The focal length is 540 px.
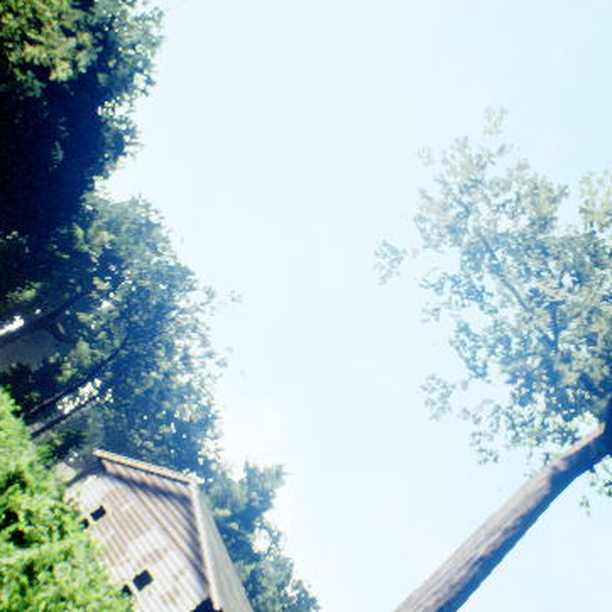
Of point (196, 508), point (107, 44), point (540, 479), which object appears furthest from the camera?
point (107, 44)

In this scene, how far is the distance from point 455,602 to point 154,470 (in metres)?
19.9

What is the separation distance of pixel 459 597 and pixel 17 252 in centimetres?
8271

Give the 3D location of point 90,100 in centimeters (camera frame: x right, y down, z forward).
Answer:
(-2351, -2275, 6094)

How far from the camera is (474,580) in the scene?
779cm

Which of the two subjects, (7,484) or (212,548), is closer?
(7,484)

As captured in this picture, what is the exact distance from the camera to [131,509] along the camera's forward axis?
24.0 m

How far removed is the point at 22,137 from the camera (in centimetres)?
5012

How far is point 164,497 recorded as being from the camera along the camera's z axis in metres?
24.1

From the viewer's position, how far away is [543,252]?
13.9 meters

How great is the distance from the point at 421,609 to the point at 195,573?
48.6ft

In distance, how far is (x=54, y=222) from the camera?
56.4 meters

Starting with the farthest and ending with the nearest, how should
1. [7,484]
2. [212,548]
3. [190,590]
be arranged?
1. [212,548]
2. [190,590]
3. [7,484]

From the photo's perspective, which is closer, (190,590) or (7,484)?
(7,484)

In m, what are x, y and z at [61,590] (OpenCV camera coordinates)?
(-2.34, 2.75, 5.55)

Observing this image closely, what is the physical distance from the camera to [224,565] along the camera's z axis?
73.6ft

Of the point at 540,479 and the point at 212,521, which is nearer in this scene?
the point at 540,479

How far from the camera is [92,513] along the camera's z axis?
81.1ft

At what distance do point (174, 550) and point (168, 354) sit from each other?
37108 millimetres

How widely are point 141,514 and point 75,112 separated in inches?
1957

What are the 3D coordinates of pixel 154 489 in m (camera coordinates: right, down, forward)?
(-6.57, 8.05, 24.77)

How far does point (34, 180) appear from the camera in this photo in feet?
177

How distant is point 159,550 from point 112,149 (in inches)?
2175
